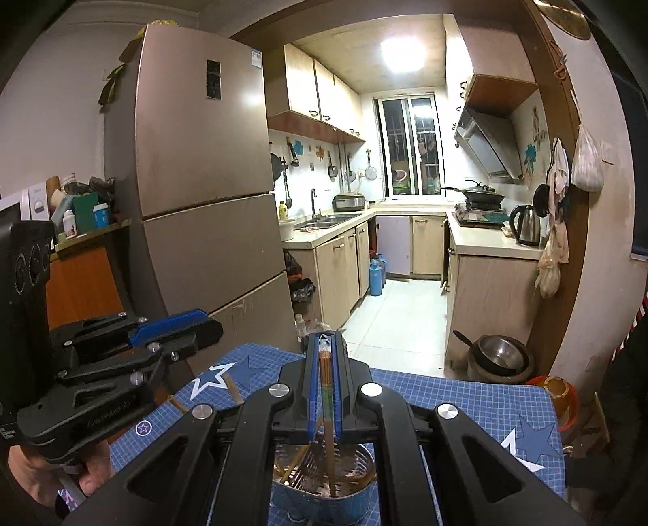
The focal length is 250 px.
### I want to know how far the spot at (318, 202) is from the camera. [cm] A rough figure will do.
Approximately 253 centimetres

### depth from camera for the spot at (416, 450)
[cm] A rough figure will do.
Approximately 5 centimetres

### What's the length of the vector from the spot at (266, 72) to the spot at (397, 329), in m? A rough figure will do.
Approximately 2.18 metres

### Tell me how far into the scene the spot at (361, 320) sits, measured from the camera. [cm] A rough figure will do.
Approximately 205 centimetres

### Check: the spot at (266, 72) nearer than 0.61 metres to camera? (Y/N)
N

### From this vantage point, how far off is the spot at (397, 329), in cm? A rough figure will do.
Approximately 186 centimetres

